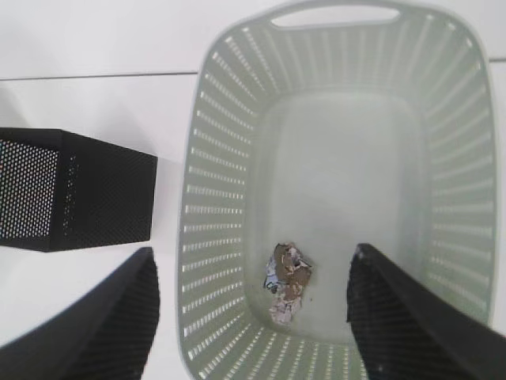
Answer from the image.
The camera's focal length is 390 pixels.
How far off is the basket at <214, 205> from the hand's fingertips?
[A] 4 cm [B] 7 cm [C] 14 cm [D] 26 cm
C
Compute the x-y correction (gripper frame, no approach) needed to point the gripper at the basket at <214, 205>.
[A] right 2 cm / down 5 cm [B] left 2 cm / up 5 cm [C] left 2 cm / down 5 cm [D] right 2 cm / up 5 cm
C
